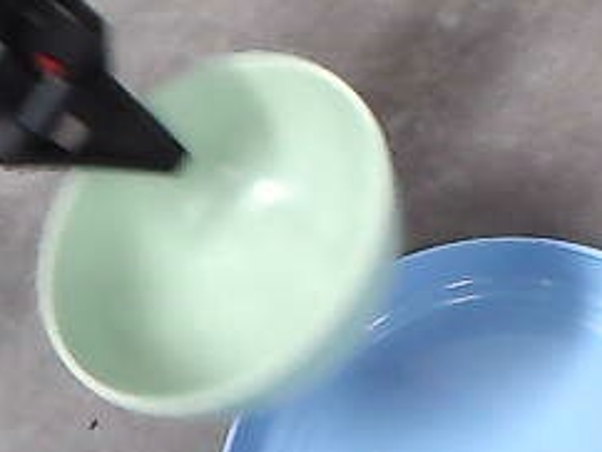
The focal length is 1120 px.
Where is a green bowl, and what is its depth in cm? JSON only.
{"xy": [205, 286], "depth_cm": 44.9}
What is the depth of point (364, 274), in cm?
37.6
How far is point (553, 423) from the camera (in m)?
0.418
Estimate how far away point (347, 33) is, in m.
0.594
